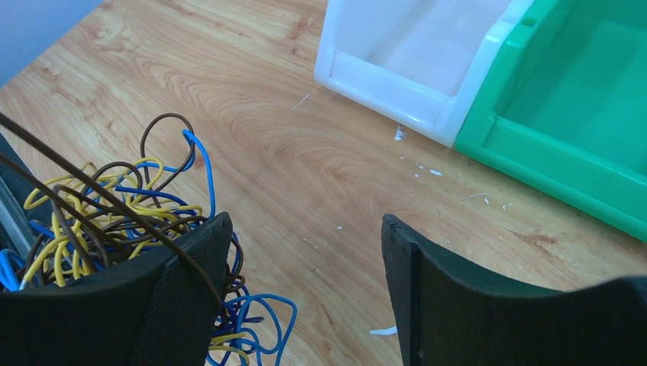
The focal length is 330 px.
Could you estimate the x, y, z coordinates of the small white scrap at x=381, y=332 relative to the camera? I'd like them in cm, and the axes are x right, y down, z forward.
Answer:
[3.7, 9.1, 19.8]
